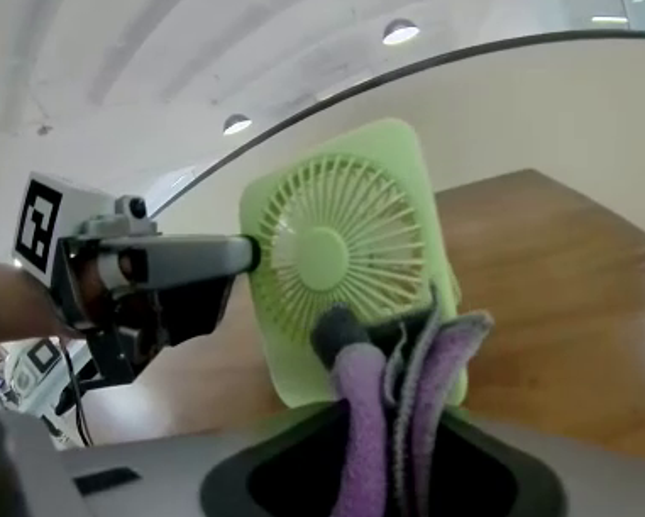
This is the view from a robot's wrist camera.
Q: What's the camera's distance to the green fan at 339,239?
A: Estimated at 13.5 cm.
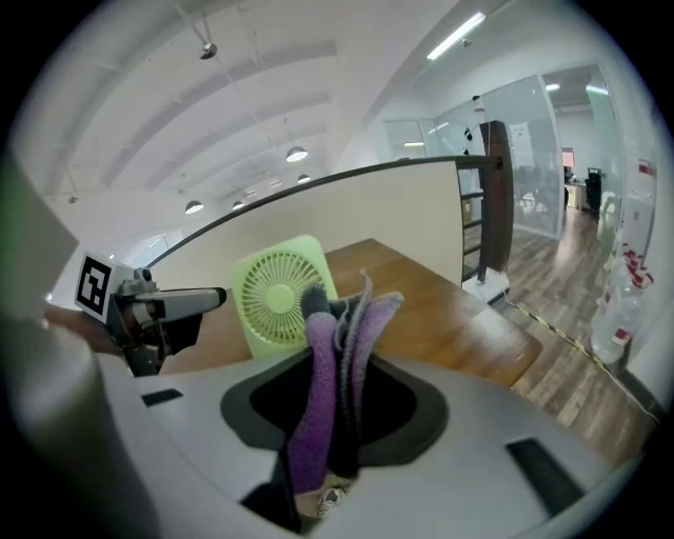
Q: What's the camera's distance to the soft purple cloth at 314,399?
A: Estimated at 8.2 cm.
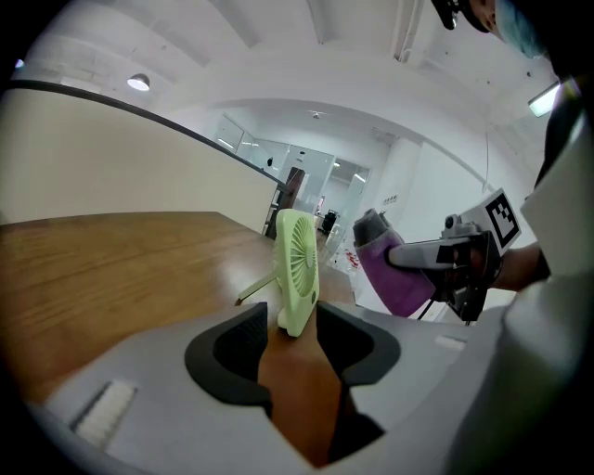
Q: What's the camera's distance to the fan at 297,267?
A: Estimated at 16.5 cm.
